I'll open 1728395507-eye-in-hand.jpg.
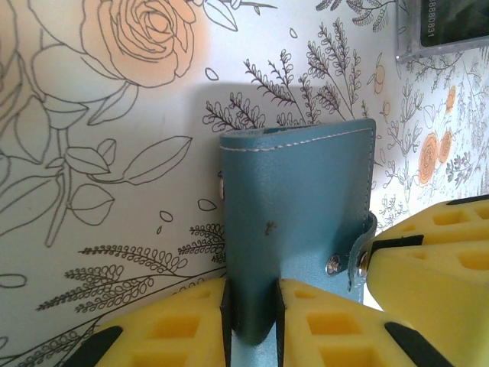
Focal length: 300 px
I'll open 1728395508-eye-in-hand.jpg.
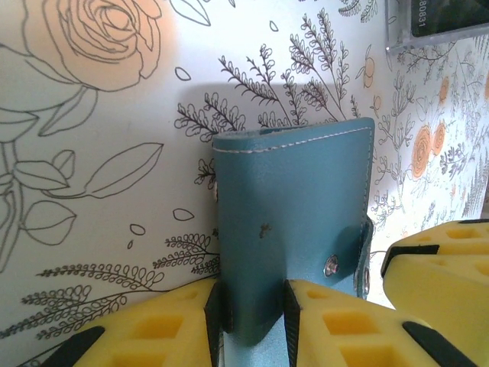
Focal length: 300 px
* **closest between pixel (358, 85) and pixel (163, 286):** Pixel (163, 286).
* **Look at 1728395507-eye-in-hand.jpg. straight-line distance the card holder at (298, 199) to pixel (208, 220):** 2.8 cm.
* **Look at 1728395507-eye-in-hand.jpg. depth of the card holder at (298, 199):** 8.7 cm.
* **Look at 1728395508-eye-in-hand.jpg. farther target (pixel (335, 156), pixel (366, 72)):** Pixel (366, 72).
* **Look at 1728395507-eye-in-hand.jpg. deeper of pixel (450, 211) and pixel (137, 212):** Pixel (450, 211).
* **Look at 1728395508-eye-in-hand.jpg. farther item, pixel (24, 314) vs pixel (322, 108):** Pixel (322, 108).
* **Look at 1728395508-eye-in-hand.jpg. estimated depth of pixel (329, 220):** 10.2 cm.
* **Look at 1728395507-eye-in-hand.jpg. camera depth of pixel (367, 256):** 10.5 cm.
